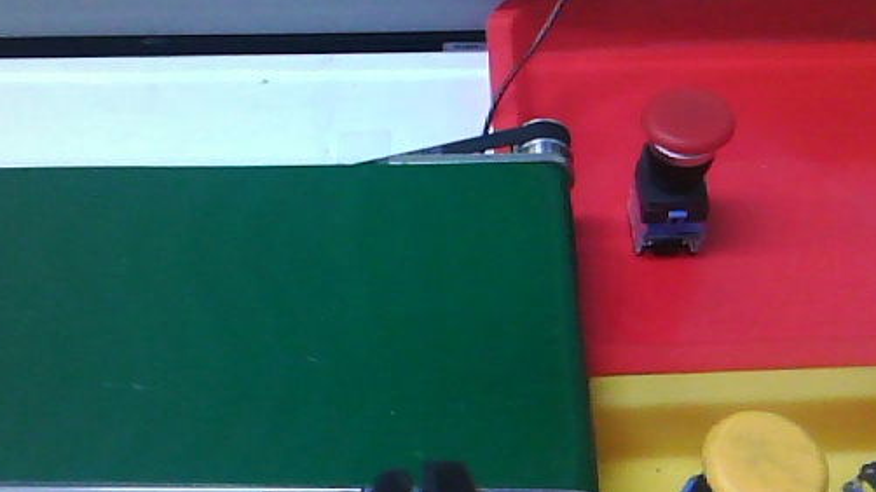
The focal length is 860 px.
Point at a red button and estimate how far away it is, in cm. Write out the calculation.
Pixel: (688, 121)
Opposite edges: (643, 122), (733, 122)
Size in the image = 733 - 643 = 90 px
Real size ≈ 3.6 cm
Distance = focal length * real size / size in the image = 860 * 3.6 / 90 = 34.4 cm
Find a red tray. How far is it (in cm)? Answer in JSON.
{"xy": [840, 255], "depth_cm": 40.5}
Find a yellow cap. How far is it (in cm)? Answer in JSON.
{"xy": [765, 468], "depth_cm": 26.6}
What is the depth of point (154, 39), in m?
0.538
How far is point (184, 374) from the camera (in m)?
0.311
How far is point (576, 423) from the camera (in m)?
0.290
